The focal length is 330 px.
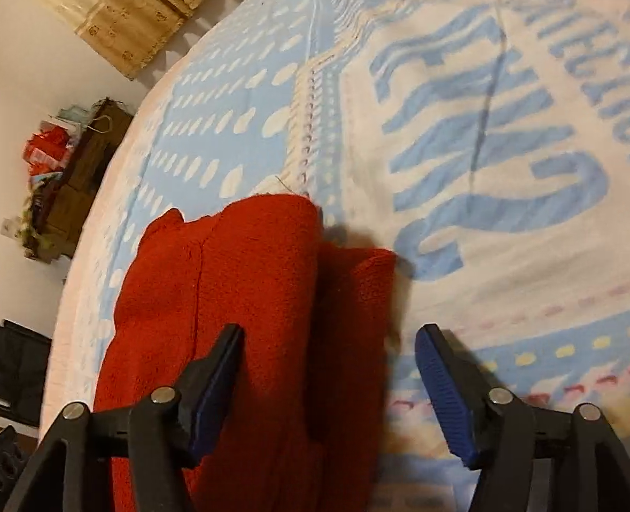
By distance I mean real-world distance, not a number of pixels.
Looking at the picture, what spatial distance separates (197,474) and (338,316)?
80 millimetres

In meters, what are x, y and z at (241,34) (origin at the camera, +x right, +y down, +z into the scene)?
(-0.144, -0.418, 0.511)

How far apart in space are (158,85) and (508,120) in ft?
4.112

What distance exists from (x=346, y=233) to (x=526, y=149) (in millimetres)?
91

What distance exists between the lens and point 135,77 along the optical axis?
1.774 meters

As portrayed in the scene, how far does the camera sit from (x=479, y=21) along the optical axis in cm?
14.7

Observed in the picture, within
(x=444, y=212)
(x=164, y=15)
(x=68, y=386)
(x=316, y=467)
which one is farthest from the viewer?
(x=164, y=15)

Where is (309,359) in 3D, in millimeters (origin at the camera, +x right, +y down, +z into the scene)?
(-2, 41, 124)

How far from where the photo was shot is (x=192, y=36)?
162.5 cm

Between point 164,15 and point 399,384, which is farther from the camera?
point 164,15

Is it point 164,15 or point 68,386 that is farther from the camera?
point 164,15

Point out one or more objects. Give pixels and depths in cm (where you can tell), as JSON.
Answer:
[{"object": "dark cabinet", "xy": [75, 176], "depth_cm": 161.3}, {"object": "garment", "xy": [251, 283], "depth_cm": 12.7}, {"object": "black bag", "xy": [14, 369]}]

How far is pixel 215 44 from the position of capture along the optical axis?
2.075ft

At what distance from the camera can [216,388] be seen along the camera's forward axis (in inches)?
3.41

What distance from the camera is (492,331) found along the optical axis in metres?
0.098

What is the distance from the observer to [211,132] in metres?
0.341

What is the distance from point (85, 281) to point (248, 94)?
20.09 inches

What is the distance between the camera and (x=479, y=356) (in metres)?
0.097
